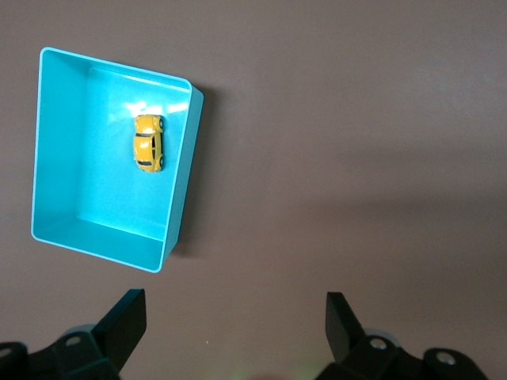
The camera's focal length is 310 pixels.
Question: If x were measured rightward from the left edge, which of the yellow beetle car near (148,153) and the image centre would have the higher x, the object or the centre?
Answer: the centre

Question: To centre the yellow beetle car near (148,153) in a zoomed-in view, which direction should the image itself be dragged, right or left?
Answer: right

